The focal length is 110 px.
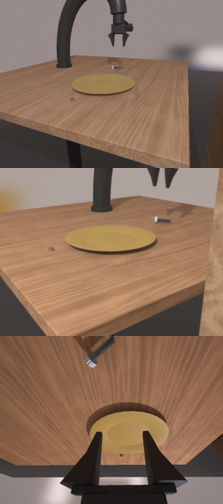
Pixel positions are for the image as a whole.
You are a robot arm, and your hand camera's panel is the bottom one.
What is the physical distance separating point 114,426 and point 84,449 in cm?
21.4

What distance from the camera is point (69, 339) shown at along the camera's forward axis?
0.589ft

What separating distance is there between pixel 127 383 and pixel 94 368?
0.07 m

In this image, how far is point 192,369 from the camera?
0.646 feet

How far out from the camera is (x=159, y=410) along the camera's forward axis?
0.921ft

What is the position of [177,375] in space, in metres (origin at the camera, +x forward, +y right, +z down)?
(0.207, 0.126, -0.085)

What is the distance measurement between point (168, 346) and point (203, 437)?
341 mm

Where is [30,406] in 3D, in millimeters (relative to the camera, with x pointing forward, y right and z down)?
(299, -197, -33)

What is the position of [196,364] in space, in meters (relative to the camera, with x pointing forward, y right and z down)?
(0.190, 0.151, -0.097)

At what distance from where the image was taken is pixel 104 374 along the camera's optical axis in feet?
0.72

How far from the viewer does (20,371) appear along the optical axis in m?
0.23

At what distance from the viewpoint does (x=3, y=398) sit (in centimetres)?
28.3

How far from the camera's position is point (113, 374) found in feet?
0.71

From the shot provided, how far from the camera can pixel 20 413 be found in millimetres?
322

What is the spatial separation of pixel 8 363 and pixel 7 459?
56.4 centimetres

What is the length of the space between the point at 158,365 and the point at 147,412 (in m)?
0.12

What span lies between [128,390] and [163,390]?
0.07 metres

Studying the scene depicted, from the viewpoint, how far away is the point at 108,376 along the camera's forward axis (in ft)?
0.72
